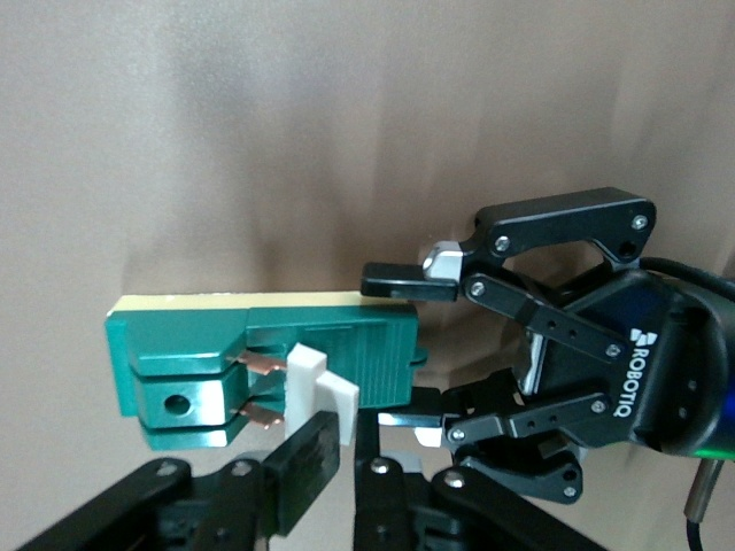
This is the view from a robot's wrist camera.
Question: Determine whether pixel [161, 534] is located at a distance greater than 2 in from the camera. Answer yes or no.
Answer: Yes

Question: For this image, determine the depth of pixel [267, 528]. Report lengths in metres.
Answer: The depth of pixel [267, 528] is 0.088 m.

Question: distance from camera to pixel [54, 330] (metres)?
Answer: The depth of pixel [54, 330] is 0.182 m.

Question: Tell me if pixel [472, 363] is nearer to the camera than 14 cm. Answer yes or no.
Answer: No

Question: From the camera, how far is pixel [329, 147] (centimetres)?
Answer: Pixel [329, 147] is at a depth of 17.6 cm.

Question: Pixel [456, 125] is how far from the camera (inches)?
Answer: The estimated depth of pixel [456, 125] from the camera is 7.2 in.

